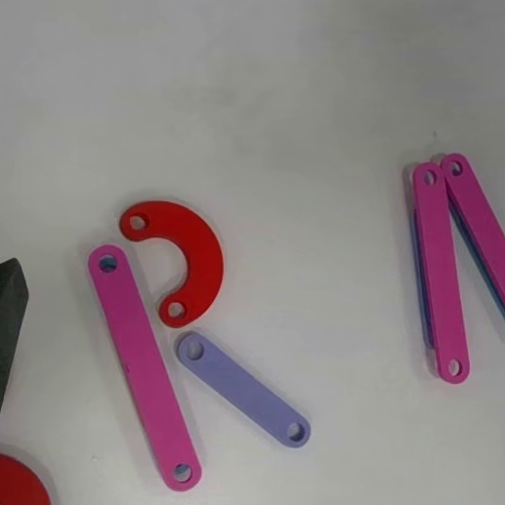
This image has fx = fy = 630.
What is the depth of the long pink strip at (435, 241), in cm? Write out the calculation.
Physical size ≈ 13.1 cm
Edge pixels: (425, 163), (454, 382)
Size in the image = √((454 − 425)² + (382 − 163)²) = 221 px
Depth = focal length × physical size / size in the image = 630 × 13.1 / 221 = 37.3 cm
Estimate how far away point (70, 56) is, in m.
0.337
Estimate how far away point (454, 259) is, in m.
0.369
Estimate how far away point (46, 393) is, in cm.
31.7
